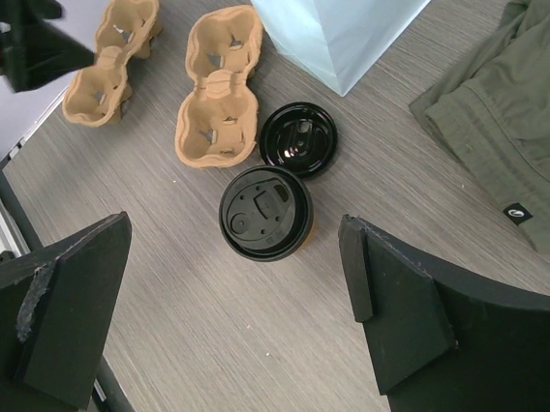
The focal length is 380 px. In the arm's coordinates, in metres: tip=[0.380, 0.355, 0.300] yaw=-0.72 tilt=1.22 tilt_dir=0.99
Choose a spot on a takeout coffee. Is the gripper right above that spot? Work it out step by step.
Takeout coffee: pixel (265, 213)
Spot straight below the gripper: (333, 275)
Gap right in the image ≈ -0.043 m
Gap up in the image ≈ 0.047 m
Image right, in the arm's axes = (cos(yaw), sin(yaw)) = (cos(-0.72), sin(-0.72)) = (0.752, -0.659)
Image up, in the arm's axes = (-sin(yaw), cos(yaw)) = (0.659, 0.752)
Move = gap right × image right + gap up × image up = -0.043 × (0.752, -0.659) + 0.047 × (0.659, 0.752) = (-0.001, 0.064) m
Goal = tip + move = (0.380, 0.355) + (-0.001, 0.064) = (0.379, 0.419) m
Distance to move = √((-0.001)² + 0.064²) = 0.064 m
Lined up (within 0.02 m)? 0.064 ≥ 0.02, so no
